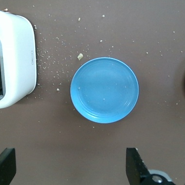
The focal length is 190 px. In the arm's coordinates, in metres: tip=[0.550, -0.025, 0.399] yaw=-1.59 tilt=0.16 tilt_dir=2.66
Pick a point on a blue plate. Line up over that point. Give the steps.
Blue plate: at (104, 89)
Spot straight below the gripper: (89, 71)
Error right in the picture ≈ 0.045 m
Error up in the picture ≈ -0.057 m
Picture right, in the arm's axes = (cos(yaw), sin(yaw)) = (cos(-1.59), sin(-1.59)) = (-0.019, -1.000)
Picture up, in the arm's axes = (-sin(yaw), cos(yaw)) = (1.000, -0.019)
Move = error right * picture right + error up * picture up = 0.045 * (-0.019, -1.000) + (-0.057) * (1.000, -0.019) = (-0.058, -0.044) m
Target = tip + move = (0.550, -0.025) + (-0.058, -0.044) = (0.492, -0.069) m
Distance to move = sqrt((-0.058)^2 + (-0.044)^2) = 0.073 m
Lined up already (within 0.02 m)? 0.073 >= 0.02, so no
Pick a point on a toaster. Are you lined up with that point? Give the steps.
Toaster: at (5, 59)
Spot straight below the gripper: (89, 71)
Error right in the picture ≈ -0.175 m
Error up in the picture ≈ 0.054 m
Picture right, in the arm's axes = (cos(yaw), sin(yaw)) = (cos(-1.59), sin(-1.59)) = (-0.019, -1.000)
Picture up, in the arm's axes = (-sin(yaw), cos(yaw)) = (1.000, -0.019)
Move = error right * picture right + error up * picture up = -0.175 * (-0.019, -1.000) + 0.054 * (1.000, -0.019) = (0.057, 0.174) m
Target = tip + move = (0.550, -0.025) + (0.057, 0.174) = (0.607, 0.149) m
Distance to move = sqrt(0.057^2 + 0.174^2) = 0.183 m
Lined up (within 0.02 m)? 0.183 >= 0.02, so no
